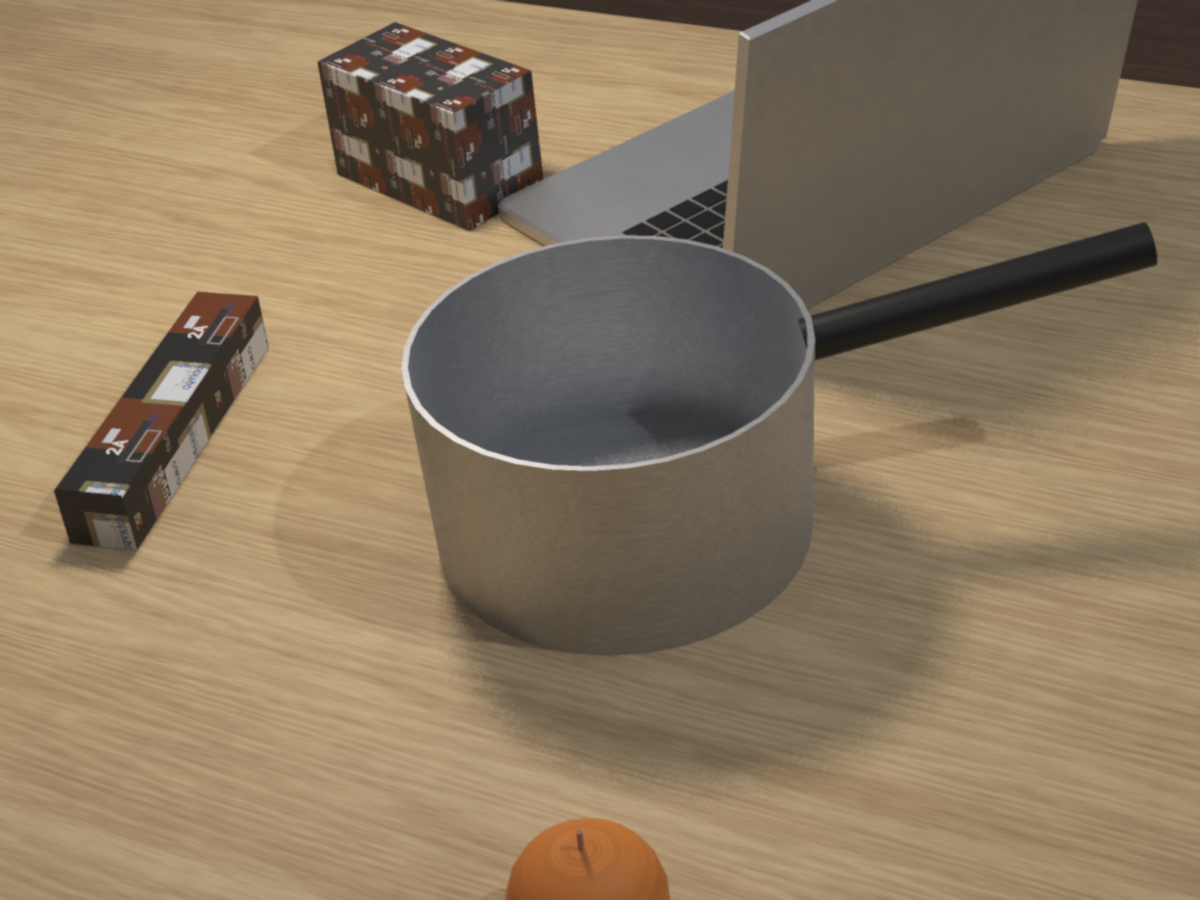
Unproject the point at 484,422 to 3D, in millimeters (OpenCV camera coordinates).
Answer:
(-62, -15, 1088)

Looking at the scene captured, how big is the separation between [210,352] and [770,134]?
337mm

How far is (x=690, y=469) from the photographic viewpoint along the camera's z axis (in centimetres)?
91.4

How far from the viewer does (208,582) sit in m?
1.045

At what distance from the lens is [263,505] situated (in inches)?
43.02

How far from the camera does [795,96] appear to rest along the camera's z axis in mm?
1075

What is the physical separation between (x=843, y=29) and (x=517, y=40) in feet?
1.631

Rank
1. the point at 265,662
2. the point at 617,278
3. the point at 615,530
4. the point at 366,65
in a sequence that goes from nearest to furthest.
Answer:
the point at 615,530
the point at 265,662
the point at 617,278
the point at 366,65

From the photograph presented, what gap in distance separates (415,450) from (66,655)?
222mm

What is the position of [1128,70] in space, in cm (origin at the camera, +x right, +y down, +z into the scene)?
(75.3, -54.1, 290.0)

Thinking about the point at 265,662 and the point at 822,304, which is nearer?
the point at 265,662

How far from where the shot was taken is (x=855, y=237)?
118.9cm

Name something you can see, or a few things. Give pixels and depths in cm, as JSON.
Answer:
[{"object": "laptop", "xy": [855, 135], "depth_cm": 113.1}]

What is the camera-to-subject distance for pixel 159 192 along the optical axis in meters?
1.379

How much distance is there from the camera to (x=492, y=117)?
128.0 centimetres

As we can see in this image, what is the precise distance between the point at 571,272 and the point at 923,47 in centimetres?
24.0

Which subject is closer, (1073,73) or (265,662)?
(265,662)

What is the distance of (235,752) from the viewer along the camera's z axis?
945 mm
